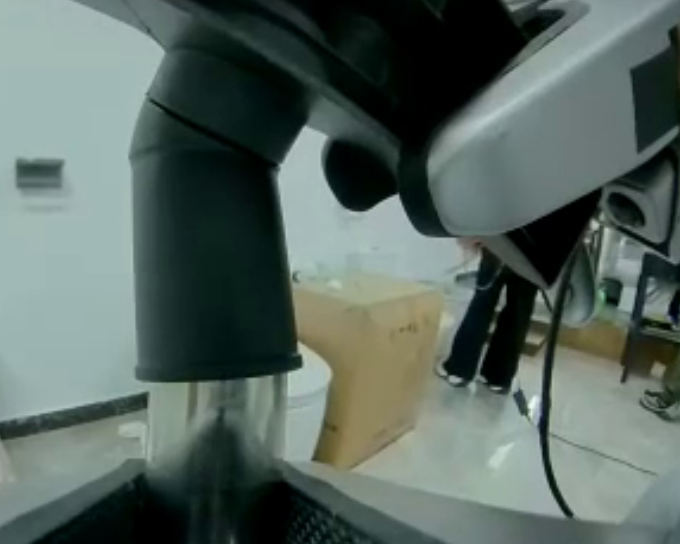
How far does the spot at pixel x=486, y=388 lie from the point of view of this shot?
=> 213.5 cm.
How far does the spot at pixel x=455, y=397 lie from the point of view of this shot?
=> 197.4 cm.
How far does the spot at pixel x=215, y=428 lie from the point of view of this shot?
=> 6.2 cm.
